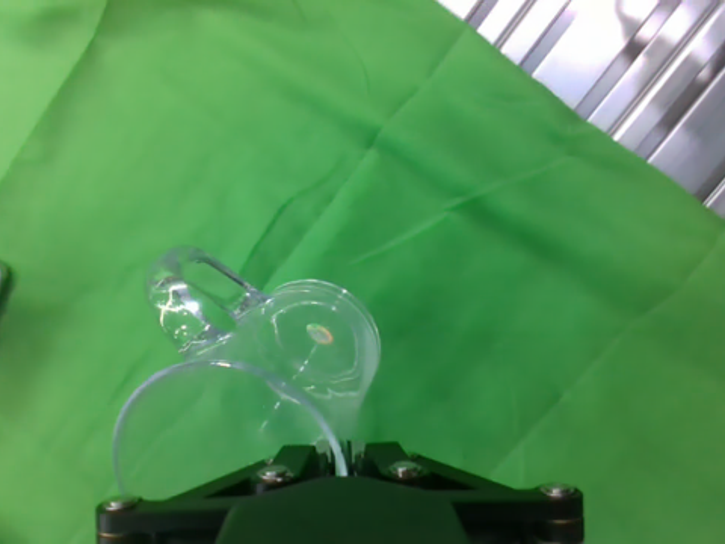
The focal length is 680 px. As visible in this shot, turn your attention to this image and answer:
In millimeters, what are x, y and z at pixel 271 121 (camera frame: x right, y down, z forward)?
(-55, -90, 408)

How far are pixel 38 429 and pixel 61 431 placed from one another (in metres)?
0.02

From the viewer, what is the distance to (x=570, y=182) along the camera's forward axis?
1.265ft

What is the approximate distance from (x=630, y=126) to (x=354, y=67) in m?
0.16

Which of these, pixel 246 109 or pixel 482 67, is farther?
pixel 246 109

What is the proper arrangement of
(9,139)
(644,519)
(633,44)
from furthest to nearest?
(9,139) → (644,519) → (633,44)

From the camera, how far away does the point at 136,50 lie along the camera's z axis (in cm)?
41.3

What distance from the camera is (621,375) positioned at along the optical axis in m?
0.40

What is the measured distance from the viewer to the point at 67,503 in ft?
1.52

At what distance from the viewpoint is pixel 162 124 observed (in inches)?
16.46

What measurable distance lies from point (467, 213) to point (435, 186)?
2.4cm

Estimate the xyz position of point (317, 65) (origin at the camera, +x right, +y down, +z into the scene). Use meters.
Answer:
(-0.026, -0.121, 0.398)

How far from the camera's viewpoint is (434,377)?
0.41 meters

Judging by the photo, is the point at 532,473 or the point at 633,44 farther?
the point at 532,473

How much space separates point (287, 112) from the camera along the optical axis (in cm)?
40.5

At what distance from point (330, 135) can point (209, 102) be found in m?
0.08

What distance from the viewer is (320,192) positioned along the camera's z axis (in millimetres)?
409

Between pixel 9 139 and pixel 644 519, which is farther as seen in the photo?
pixel 9 139

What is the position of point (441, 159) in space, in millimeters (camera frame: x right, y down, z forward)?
(46, -65, 395)

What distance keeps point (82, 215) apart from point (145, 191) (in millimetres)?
46

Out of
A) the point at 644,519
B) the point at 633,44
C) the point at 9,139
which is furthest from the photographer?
the point at 9,139

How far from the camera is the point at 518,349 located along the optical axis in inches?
15.88

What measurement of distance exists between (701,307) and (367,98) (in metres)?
0.22
